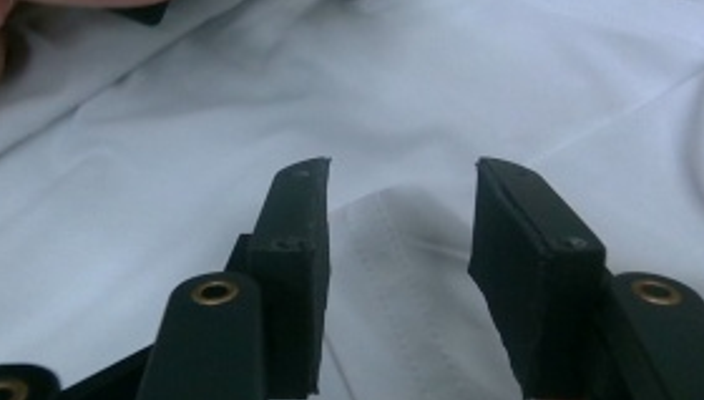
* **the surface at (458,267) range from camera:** 12.5 cm
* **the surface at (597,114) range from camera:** 14.5 cm
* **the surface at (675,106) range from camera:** 14.5 cm
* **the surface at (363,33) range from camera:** 14.9 cm
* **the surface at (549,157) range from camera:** 14.0 cm
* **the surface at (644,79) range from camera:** 15.0 cm
